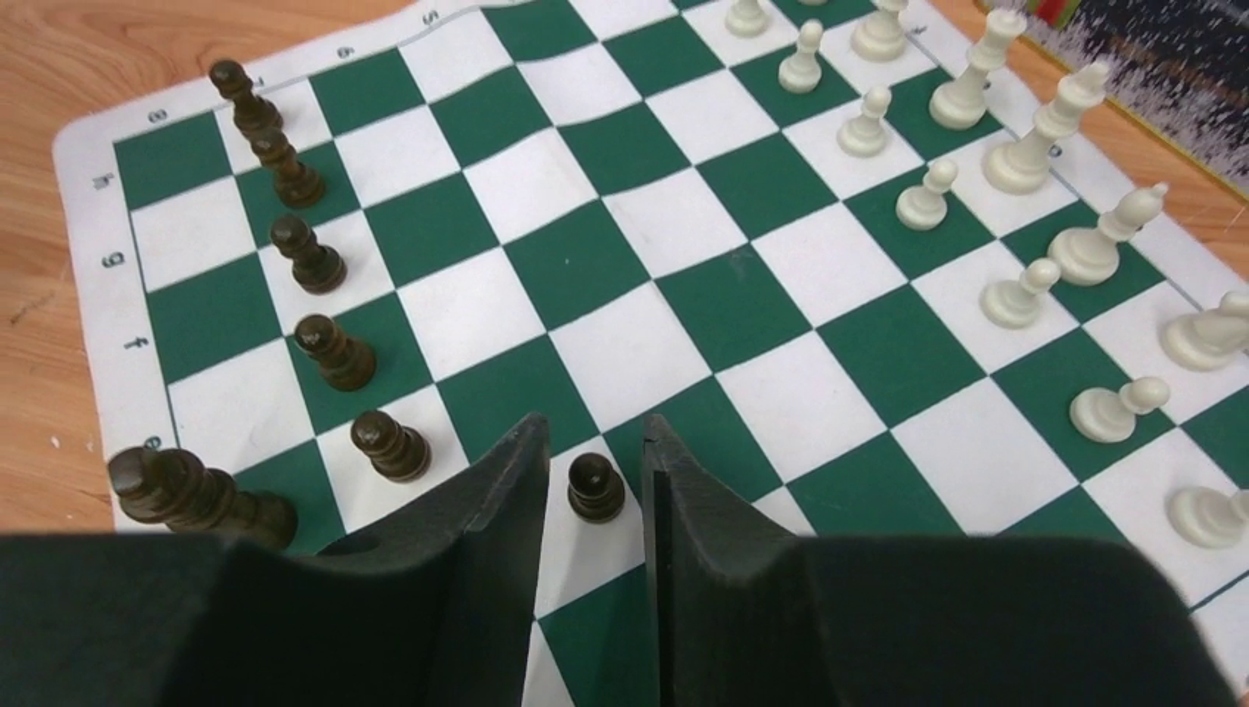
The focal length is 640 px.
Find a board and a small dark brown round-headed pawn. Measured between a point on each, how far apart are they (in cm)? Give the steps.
Board: at (613, 231), depth ≈ 21.4 cm
Small dark brown round-headed pawn: at (595, 485), depth ≈ 16.3 cm
Offset across the image ≈ 7.4 cm
Depth offset = 21.4 - 16.3 = 5.1 cm
Straight-line distance = √(offset across the image² + depth offset²) = √(7.4² + 5.1²) = 9.0 cm
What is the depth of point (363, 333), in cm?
19.9
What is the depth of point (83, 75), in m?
0.255
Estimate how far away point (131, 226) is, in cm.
21.9
